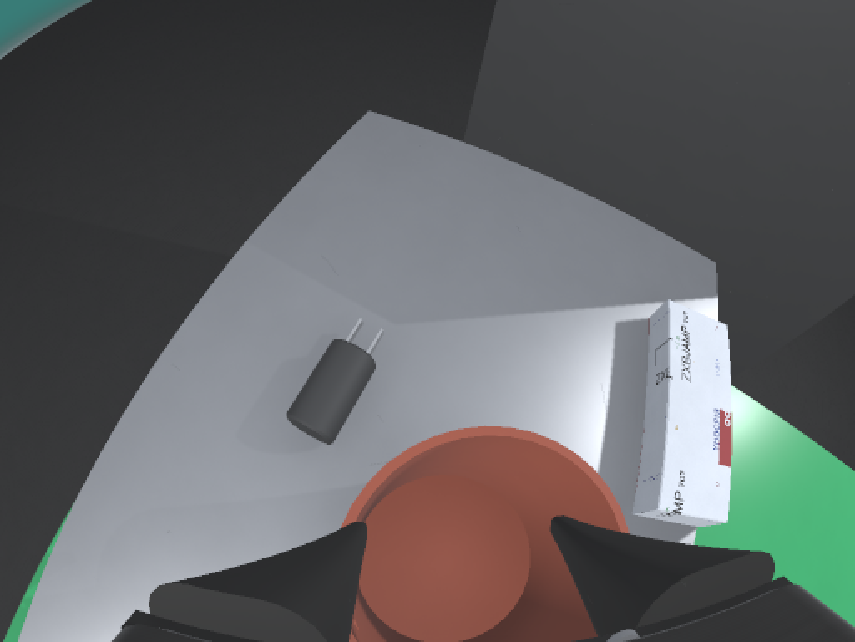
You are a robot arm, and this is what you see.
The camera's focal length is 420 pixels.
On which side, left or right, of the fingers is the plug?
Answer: left
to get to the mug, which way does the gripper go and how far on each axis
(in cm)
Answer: 1.7 cm to the right; 6.1 cm down; 8.9 cm forward
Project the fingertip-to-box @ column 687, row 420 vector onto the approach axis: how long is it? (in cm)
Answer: roughly 10.9 cm
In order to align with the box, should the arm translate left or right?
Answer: right
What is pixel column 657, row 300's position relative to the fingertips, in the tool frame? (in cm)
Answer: 16.3 cm to the right; 5.7 cm up; 18.4 cm forward
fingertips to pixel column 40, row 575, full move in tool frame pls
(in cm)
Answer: 22.7 cm to the left; 9.7 cm down; 4.3 cm forward
